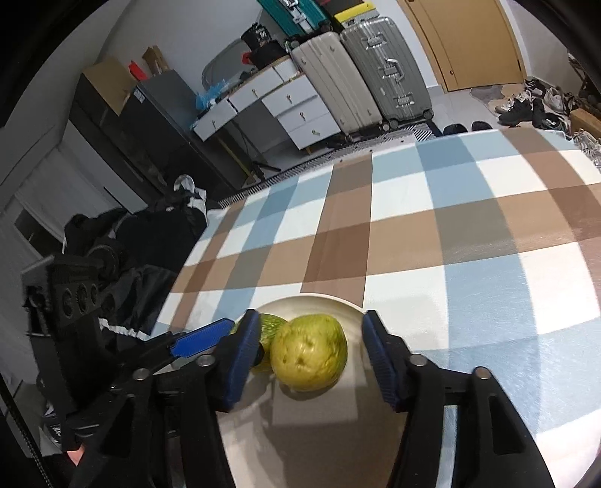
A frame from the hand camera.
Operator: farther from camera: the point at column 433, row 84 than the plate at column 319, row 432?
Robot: Yep.
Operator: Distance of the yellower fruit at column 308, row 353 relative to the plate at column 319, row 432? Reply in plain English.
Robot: That's roughly 63 millimeters.
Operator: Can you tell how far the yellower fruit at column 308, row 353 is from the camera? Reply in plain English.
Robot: It's 122 millimeters away.
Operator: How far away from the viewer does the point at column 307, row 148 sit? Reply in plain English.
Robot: 1582 millimeters.
